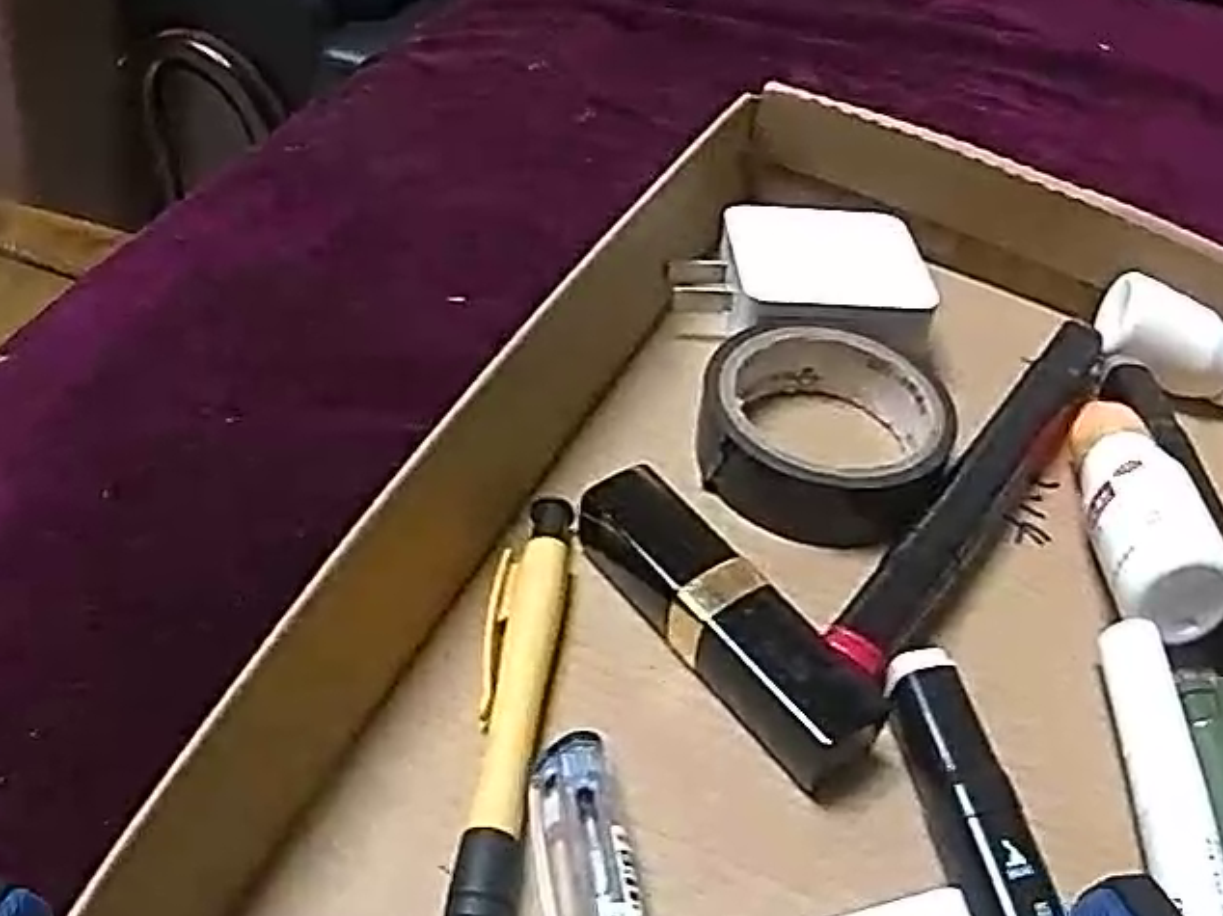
sensor-to-black tape roll distance (m):
0.237
width of the black tape roll (m):
0.054
the yellow pen distance from lens (m):
0.221
